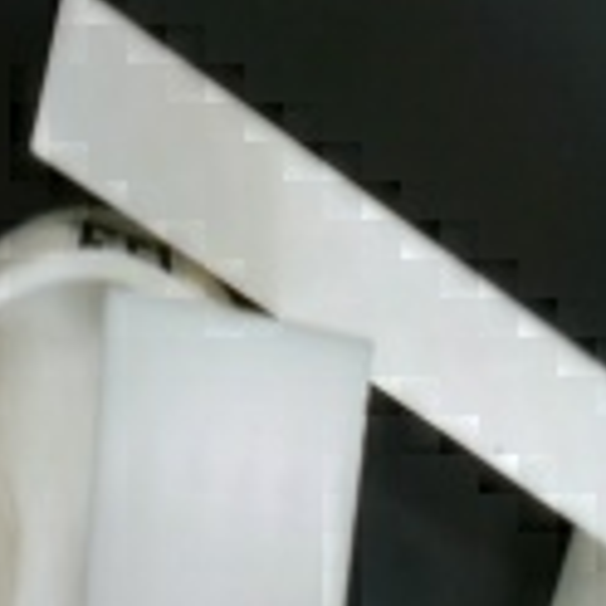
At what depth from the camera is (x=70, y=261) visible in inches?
5.97

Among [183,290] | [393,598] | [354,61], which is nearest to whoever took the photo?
[183,290]

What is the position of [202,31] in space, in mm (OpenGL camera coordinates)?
(-24, 36, -182)

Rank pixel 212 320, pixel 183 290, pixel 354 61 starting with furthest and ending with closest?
pixel 354 61
pixel 183 290
pixel 212 320

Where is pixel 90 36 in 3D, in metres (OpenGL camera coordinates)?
(-0.041, 0.029, -0.148)

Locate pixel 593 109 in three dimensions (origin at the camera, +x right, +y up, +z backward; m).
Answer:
(0.074, 0.028, -0.204)

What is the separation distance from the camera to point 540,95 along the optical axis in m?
0.201

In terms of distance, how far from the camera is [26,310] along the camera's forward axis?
0.169 m

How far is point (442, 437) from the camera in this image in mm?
208

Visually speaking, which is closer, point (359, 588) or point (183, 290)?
point (183, 290)

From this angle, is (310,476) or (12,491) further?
(12,491)

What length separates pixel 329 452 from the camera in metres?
0.101

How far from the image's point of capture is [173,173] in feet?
0.507

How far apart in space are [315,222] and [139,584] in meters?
0.073

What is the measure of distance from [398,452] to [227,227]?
0.229 feet

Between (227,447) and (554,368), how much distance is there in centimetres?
10.2

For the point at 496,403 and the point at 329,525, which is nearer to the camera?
the point at 329,525

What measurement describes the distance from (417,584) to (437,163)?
2.53 inches

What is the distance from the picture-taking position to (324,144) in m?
0.191

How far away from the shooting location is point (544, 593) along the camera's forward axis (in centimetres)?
21.9

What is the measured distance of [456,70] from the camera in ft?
0.642

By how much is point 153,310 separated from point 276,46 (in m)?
0.099
